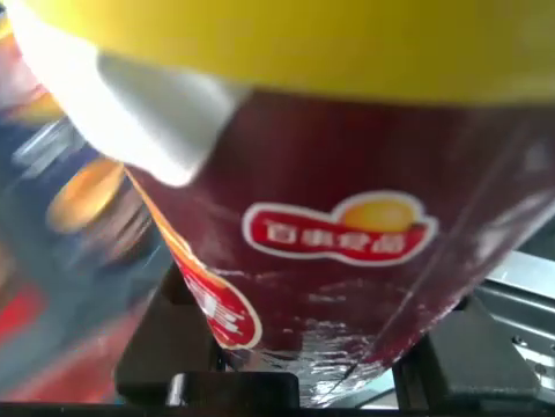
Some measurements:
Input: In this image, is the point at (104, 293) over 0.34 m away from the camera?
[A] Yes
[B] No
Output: [B]
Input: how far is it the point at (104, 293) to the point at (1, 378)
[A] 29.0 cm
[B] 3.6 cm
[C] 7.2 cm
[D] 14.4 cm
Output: [C]
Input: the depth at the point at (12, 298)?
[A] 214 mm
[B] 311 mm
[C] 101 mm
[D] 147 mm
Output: [A]
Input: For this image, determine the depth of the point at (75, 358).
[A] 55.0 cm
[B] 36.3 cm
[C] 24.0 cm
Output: [C]
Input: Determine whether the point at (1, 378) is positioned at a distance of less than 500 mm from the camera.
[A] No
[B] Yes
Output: [B]
